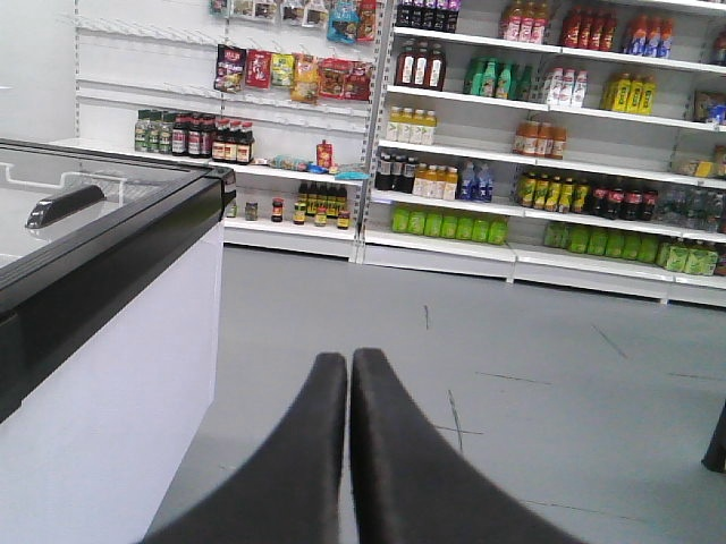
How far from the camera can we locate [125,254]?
63.2 centimetres

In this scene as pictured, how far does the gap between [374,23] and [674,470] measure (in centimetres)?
260.6

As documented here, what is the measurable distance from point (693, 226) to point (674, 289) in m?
0.40

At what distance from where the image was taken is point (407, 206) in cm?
336.5

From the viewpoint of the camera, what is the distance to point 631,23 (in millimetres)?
3053

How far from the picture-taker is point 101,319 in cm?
58.2

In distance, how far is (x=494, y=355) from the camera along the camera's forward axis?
7.610ft

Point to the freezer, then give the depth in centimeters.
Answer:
(103,375), 63.6 centimeters

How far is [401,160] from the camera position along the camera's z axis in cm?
324.4

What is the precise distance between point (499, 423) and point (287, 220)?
76.40 inches

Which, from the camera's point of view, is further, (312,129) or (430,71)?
(312,129)

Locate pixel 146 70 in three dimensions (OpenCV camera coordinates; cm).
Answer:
(-120.9, -106.2, 335.8)

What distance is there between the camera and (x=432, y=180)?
125.71 inches

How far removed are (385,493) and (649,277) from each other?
3569 millimetres

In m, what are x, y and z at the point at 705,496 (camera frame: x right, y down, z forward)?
(1.011, 0.708, 1.611)

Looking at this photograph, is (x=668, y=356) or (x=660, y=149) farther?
(x=660, y=149)

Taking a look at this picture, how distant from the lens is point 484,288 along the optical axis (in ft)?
10.19

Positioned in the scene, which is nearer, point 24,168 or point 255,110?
point 24,168
